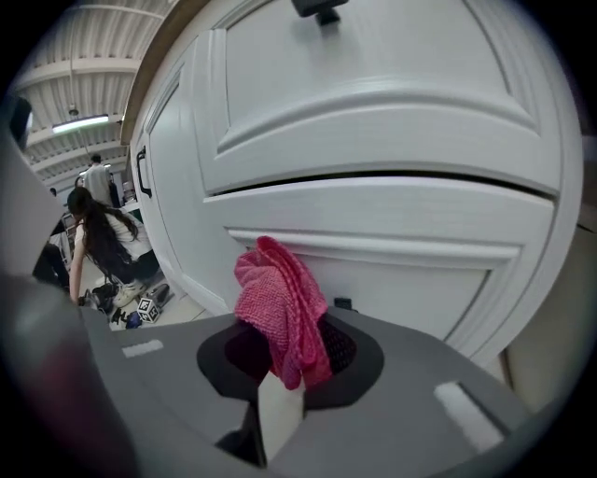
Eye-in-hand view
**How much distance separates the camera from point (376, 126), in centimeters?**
Approx. 5cm

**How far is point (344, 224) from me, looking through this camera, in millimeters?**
Approx. 81mm

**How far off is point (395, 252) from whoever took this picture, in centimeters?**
Approx. 7cm

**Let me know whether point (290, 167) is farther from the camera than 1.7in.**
Yes

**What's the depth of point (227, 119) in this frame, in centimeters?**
Approx. 9cm

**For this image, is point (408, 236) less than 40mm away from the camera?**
No

